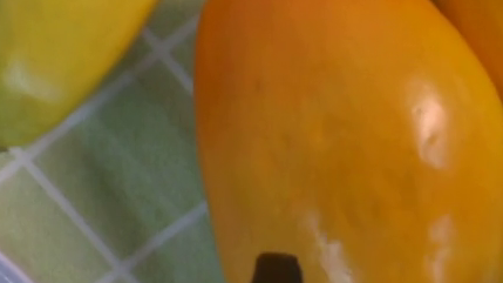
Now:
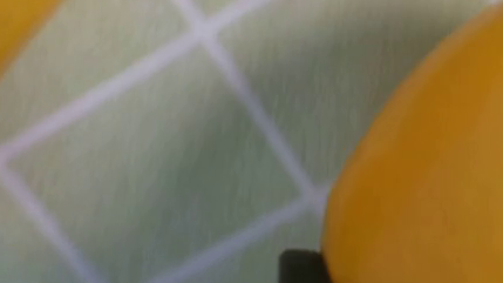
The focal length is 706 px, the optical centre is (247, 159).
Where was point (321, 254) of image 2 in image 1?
on the gripper
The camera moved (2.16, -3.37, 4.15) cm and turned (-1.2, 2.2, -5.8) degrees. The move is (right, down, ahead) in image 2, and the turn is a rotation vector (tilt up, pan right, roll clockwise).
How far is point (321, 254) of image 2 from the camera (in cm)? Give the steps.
Match in image 1: it moves with the camera, so can't triangulate
Depth ≈ 11.0 cm
